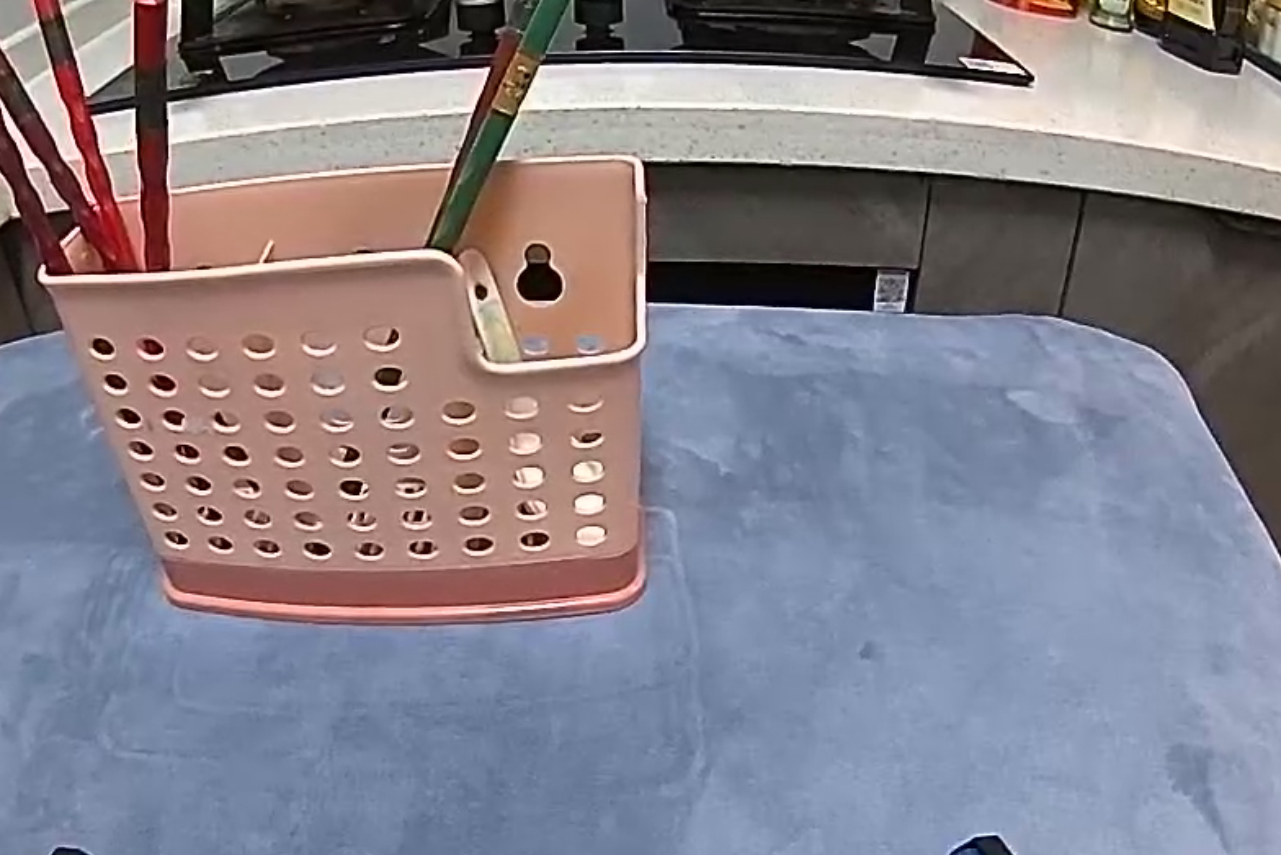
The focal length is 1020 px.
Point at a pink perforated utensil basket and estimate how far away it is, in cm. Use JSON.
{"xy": [319, 442], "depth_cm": 30.9}
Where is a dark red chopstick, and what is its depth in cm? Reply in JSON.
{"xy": [146, 5], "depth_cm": 20.2}
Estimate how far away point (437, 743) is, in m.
0.324
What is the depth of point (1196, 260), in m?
0.615
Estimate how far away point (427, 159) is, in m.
0.620
